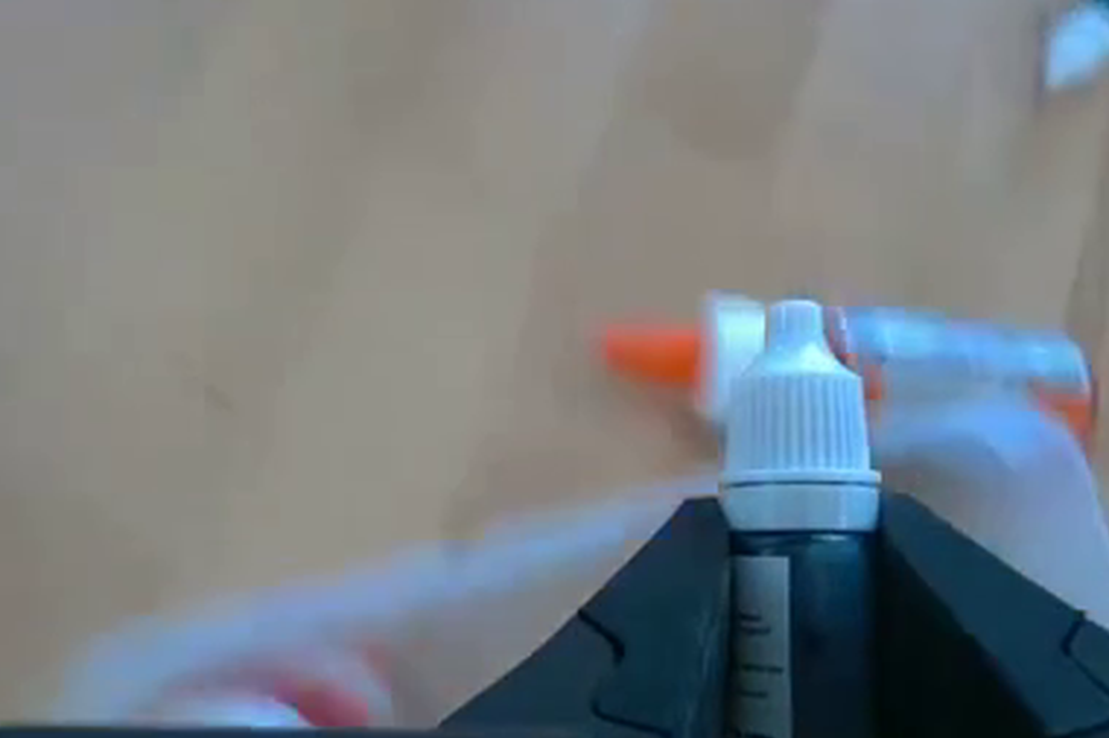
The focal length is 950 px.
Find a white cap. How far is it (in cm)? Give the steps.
Pixel: (798, 450)
Edges: (728, 415), (865, 415)
Apparent span = 865 - 728 = 137 px
True span ≈ 1.4 cm
Distance = focal length * true span / apparent span = 950 * 1.4 / 137 = 9.7 cm
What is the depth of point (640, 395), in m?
0.236
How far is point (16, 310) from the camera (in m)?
0.206
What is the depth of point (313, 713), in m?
0.203
